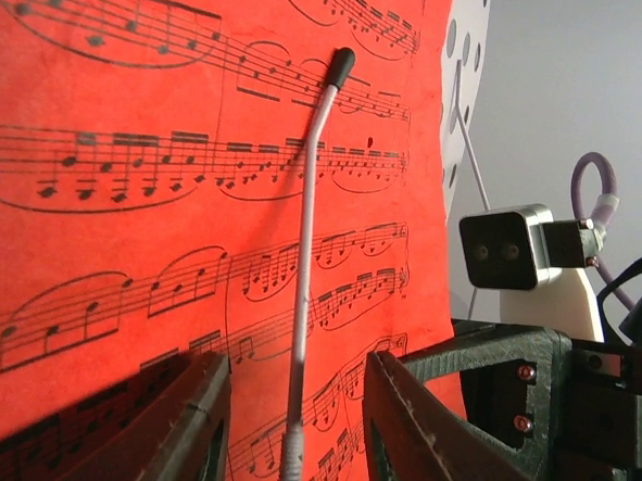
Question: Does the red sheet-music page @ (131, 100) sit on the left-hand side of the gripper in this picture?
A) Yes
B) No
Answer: A

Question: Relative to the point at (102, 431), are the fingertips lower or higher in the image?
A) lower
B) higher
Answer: B

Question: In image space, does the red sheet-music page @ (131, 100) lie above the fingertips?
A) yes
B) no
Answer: A

